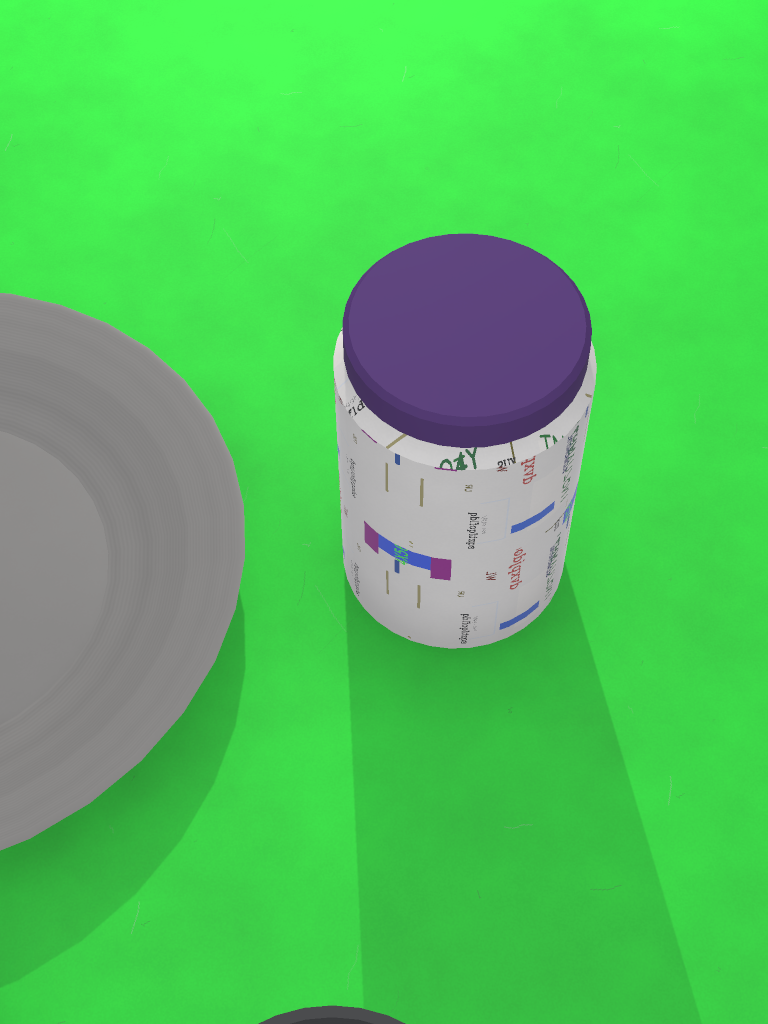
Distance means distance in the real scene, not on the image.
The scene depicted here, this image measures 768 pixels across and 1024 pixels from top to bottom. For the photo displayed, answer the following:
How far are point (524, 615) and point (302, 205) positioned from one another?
0.238 meters

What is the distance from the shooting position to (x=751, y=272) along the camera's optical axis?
68.4 cm

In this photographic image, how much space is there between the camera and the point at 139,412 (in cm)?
62.4

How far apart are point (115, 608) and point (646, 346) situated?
0.248 meters

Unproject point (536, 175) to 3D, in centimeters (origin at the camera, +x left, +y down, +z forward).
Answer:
(-7.0, -15.4, 71.6)

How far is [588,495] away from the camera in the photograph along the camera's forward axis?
62.1cm

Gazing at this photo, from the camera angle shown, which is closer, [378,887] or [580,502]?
[378,887]

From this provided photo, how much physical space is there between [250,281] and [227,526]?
142 mm

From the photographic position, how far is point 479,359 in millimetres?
478

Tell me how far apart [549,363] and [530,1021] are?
21.3 cm

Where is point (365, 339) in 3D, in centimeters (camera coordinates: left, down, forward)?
(0.6, -5.3, 48.3)

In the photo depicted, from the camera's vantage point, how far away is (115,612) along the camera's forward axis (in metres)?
0.586

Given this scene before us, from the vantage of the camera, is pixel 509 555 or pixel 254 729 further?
pixel 254 729

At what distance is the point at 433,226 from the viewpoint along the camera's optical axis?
70.0cm

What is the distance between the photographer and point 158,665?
56.2 cm

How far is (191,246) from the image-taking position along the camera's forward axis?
2.276 ft

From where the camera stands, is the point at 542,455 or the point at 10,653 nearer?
the point at 542,455
